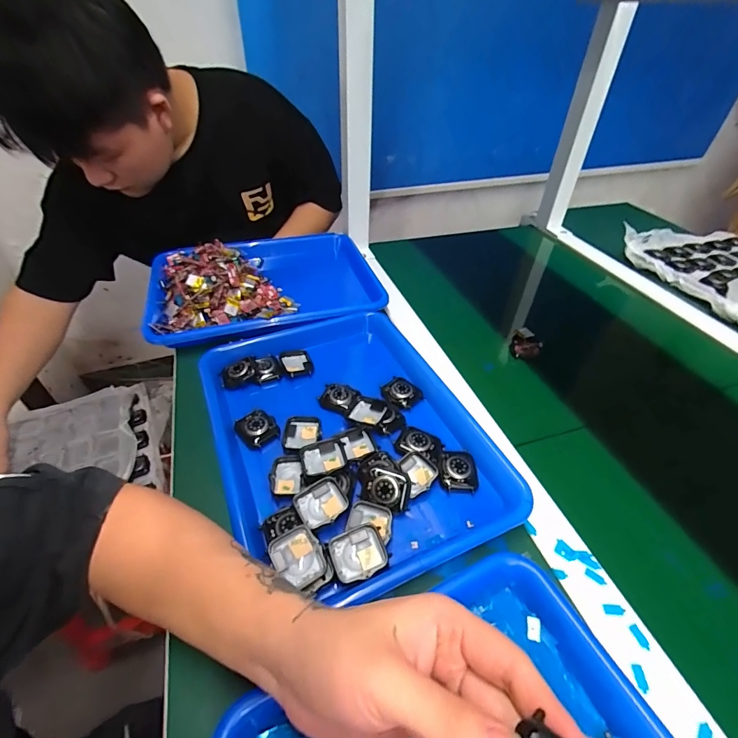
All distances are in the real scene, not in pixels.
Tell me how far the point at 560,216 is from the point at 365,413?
0.66 m

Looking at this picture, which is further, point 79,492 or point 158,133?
point 158,133

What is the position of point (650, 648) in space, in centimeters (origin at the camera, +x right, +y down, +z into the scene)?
(20.7, 20.5, 29.0)

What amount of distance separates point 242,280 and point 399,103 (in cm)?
66.0

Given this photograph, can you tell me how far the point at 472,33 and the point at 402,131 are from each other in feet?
0.93

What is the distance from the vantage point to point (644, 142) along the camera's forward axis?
4.277ft

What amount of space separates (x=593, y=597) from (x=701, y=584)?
0.10 metres

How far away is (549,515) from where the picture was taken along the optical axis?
0.36 meters

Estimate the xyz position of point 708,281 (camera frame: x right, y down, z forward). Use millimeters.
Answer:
(559, -143, 648)

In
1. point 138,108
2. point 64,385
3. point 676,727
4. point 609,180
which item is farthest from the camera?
point 609,180

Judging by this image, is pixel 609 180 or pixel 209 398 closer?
pixel 209 398

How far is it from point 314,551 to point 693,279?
0.74 metres

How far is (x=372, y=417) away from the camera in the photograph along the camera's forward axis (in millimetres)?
424

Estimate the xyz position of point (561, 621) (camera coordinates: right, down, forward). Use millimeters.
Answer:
(139, 183, 285)

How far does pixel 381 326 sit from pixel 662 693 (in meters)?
0.43

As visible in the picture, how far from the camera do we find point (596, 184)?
1463mm

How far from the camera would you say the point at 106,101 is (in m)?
0.49

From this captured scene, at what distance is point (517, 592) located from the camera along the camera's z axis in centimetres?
30.5

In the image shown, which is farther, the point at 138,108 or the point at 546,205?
the point at 546,205

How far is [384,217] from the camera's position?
1434 millimetres

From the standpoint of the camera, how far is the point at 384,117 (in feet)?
3.14

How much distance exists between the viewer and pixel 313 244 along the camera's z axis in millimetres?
715

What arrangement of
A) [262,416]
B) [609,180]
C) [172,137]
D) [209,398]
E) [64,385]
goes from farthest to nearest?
[609,180] > [64,385] > [172,137] > [209,398] > [262,416]
